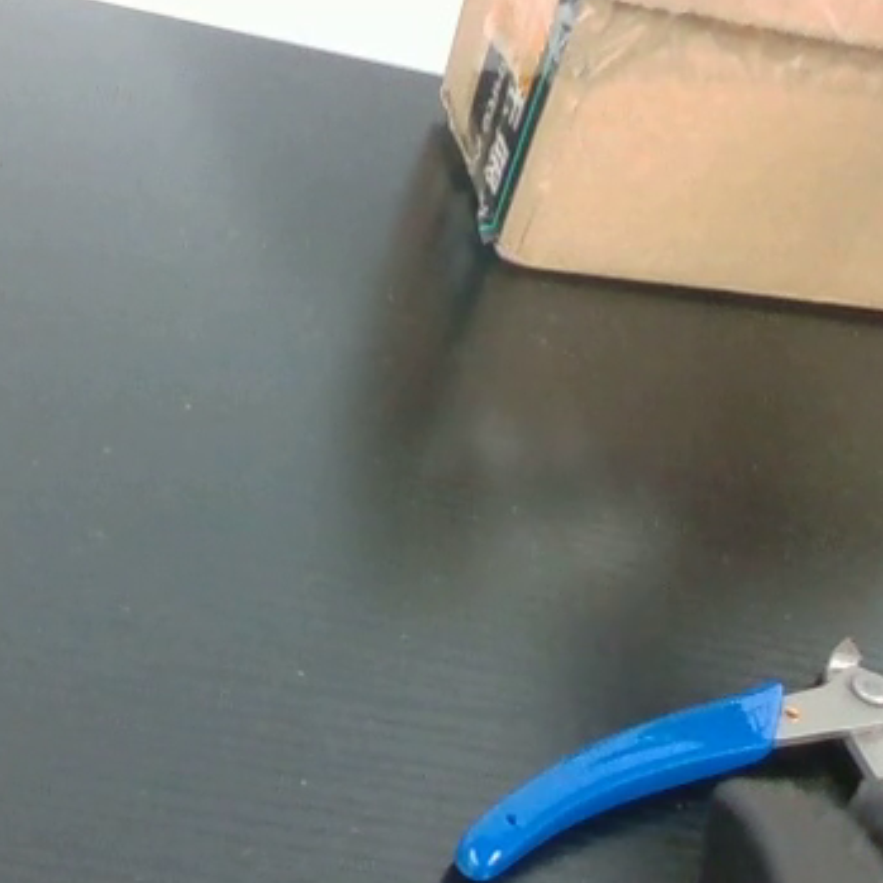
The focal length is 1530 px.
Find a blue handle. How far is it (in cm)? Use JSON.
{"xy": [714, 740], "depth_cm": 28.0}
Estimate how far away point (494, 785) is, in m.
0.284
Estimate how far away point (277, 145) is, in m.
0.468
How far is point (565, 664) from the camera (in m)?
0.314
